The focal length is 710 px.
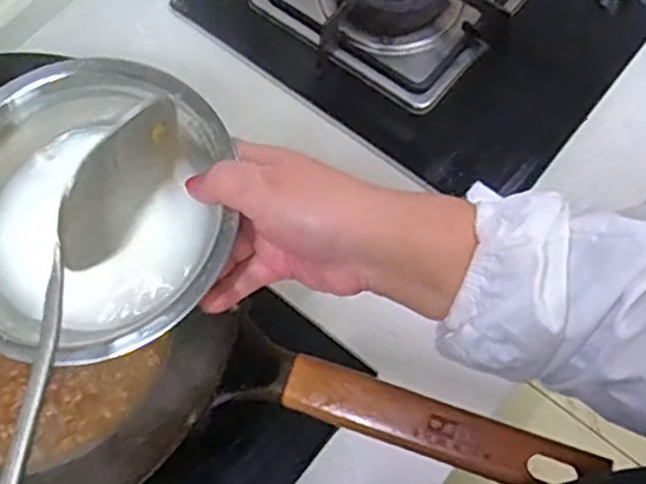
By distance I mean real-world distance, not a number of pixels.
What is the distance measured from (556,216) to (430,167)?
354mm

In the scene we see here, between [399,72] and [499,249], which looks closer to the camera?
[499,249]

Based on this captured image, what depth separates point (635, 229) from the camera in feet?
1.05

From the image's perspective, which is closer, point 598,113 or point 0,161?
point 0,161

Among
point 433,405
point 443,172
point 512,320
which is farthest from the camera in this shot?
point 443,172

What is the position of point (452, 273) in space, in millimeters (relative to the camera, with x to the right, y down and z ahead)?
(62, 16, 348)

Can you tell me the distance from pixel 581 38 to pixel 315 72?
28.6 cm

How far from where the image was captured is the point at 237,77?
0.73 m

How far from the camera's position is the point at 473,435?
38.5 cm

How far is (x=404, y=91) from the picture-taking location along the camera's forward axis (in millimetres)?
694

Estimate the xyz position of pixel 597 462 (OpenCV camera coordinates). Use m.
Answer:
(0.143, 0.115, 0.378)

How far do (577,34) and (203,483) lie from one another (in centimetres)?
58.0

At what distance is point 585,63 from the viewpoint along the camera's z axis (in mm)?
761

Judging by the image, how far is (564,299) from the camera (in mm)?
329

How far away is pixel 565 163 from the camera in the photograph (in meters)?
0.69

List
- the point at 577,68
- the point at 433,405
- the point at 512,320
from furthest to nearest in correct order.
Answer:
the point at 577,68
the point at 433,405
the point at 512,320

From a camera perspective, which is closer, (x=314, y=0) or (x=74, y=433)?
(x=74, y=433)

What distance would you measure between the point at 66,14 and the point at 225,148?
476 millimetres

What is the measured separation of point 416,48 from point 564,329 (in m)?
0.45

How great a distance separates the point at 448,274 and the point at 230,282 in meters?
0.13

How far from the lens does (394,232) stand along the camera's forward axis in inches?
13.62

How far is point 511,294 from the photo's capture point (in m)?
0.33

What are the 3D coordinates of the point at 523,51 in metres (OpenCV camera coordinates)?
(0.206, -0.197, 0.747)
